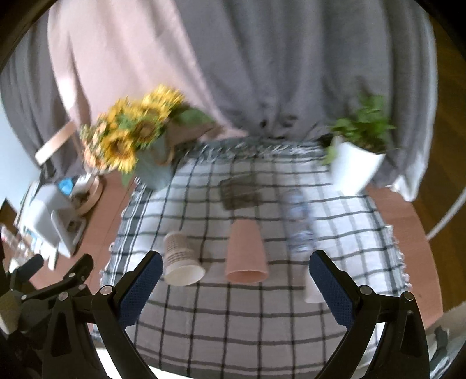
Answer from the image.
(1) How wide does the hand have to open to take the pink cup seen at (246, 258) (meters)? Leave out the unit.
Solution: 0.065
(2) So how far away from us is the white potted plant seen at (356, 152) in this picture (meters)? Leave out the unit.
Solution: 0.319
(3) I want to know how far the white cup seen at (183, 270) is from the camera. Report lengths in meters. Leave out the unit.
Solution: 0.283
